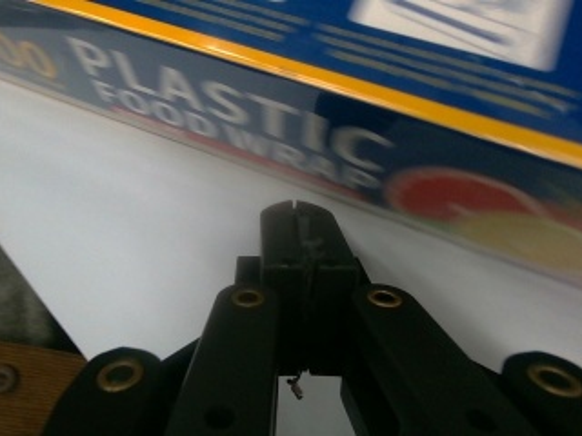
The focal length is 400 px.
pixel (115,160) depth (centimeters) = 14.5
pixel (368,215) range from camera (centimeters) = 12.2
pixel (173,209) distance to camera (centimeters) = 13.9
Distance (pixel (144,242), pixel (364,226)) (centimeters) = 7.5
